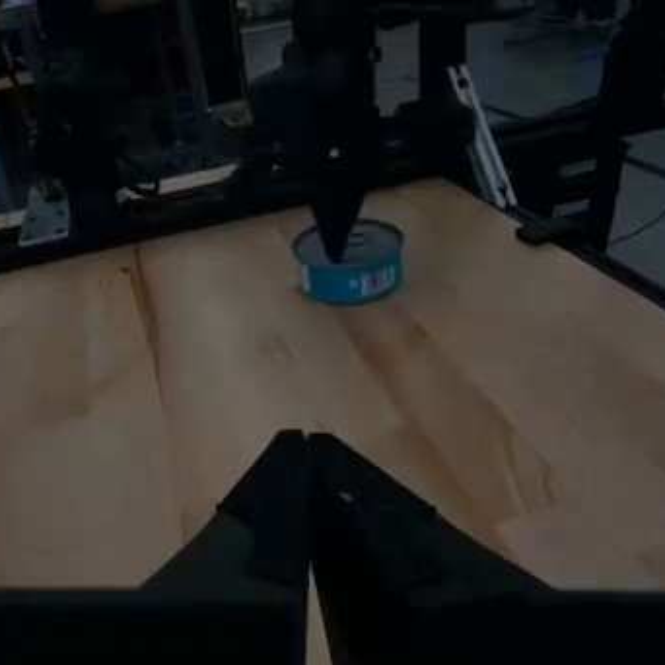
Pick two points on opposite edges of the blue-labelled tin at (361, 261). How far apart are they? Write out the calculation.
True size ≈ 7.8 cm
Edges: (300, 272), (403, 254)
Size in pixels = √((403 − 300)² + (272 − 254)²) = 105 px
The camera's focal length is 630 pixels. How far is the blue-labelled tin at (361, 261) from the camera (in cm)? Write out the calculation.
Distance = focal length × true size ÷ size in pixels = 630 × 7.8 ÷ 105 = 46.8 cm
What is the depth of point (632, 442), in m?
0.320
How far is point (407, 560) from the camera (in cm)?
6.4
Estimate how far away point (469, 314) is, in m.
0.439
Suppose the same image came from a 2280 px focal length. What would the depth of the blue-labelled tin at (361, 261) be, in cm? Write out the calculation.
Distance = focal length × true size ÷ size in pixels = 2280 × 7.8 ÷ 105 = 169.4 cm
